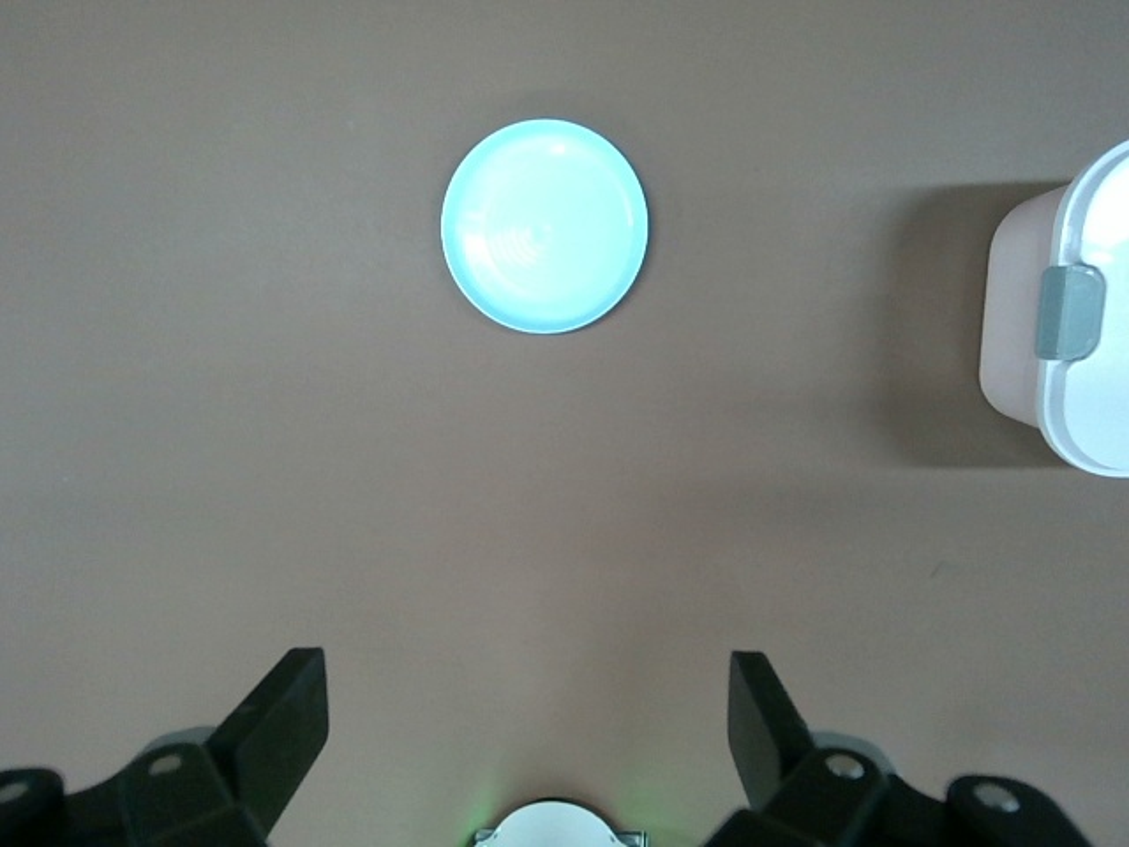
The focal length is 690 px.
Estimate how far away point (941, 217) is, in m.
0.611
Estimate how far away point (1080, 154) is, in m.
0.595
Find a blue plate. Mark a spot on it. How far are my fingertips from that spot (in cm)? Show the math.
Where the fingertips would meet: at (527, 689), depth ≈ 16.4 cm
Blue plate: at (542, 224), depth ≈ 62.3 cm
Ahead = object depth - fingertip depth = 62.3 - 16.4 = 45.9 cm
Right of the fingertips ≈ -1.5 cm
Down from the fingertips ≈ -25.0 cm
Distance = √(ahead² + right² + down²) = √(45.9² + (-1.5)² + (-25.0)²) = 52.3 cm
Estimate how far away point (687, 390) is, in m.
0.652
